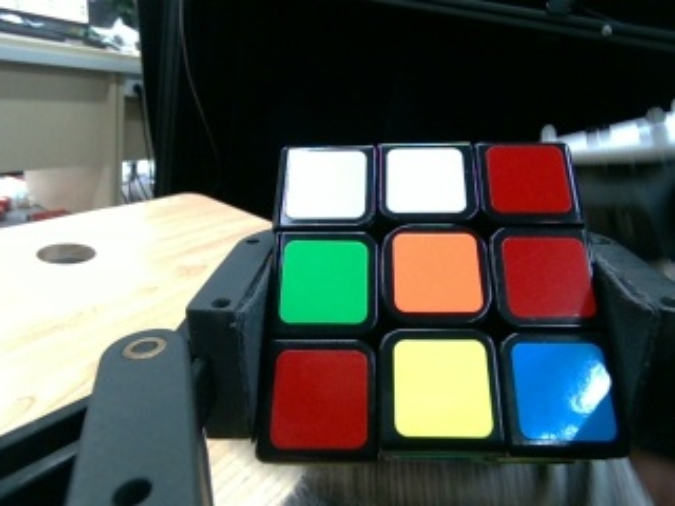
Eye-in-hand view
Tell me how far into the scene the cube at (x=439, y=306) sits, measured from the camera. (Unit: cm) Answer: 9 centimetres
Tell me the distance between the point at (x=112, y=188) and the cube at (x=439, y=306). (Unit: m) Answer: 2.03 metres
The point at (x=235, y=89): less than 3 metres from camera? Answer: yes
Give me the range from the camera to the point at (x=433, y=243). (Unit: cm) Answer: 9 centimetres
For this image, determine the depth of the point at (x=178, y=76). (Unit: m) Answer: 1.42 metres
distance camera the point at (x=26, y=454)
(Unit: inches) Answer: 3 inches
